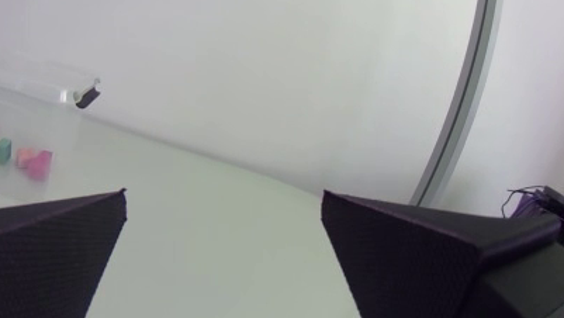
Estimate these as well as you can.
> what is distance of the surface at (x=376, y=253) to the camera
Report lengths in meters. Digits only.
0.079
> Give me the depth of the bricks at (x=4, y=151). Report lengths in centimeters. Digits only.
30.9
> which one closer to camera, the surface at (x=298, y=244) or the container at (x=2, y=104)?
container at (x=2, y=104)
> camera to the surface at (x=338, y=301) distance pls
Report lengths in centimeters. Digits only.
43.8
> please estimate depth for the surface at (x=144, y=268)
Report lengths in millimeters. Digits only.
351
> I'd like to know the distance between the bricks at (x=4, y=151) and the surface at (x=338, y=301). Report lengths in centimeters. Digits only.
51.5
